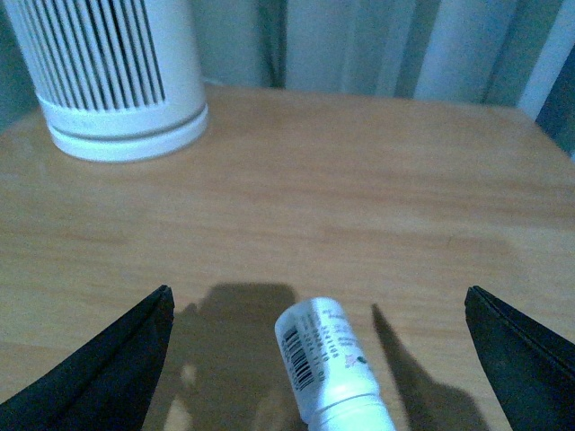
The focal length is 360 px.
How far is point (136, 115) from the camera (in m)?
0.24
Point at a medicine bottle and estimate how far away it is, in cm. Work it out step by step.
Pixel: (324, 365)
Opposite edges: (291, 386), (365, 359)
Apparent span = sqrt((365 - 291)^2 + (386 - 359)^2) = 79 px
Real span: about 2.7 cm
Distance from the camera = focal length * real span / apparent span = 360 * 2.7 / 79 = 12.3 cm
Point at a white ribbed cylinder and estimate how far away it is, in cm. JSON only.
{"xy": [111, 72], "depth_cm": 22.4}
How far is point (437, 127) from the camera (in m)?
0.32
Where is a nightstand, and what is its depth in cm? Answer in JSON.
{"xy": [377, 180], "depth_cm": 25.2}
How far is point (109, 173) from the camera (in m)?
0.24
